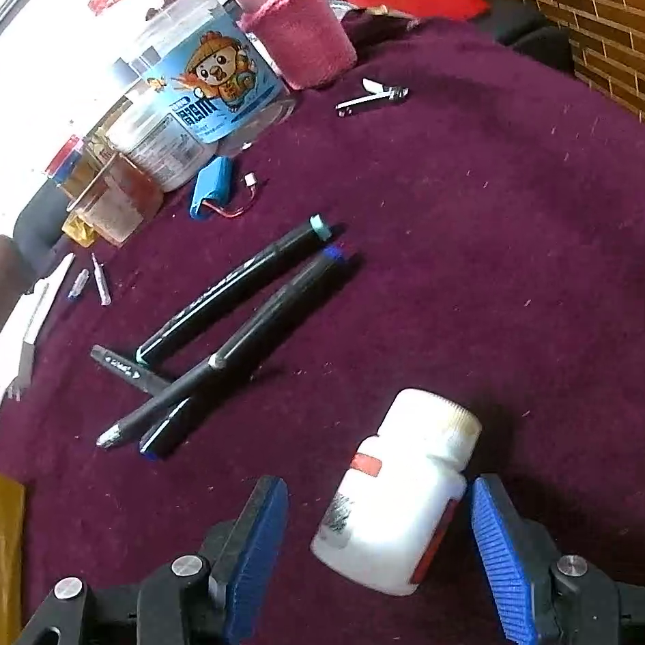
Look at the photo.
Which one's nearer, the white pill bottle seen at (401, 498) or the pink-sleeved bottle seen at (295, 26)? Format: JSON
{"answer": "white pill bottle"}
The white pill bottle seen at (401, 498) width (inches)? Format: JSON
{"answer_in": 1.3}
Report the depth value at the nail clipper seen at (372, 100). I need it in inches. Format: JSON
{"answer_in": 10.4}
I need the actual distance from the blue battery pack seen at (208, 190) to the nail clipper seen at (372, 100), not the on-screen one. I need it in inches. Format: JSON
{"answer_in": 5.8}
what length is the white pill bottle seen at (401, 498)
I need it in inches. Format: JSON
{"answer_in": 2.3}
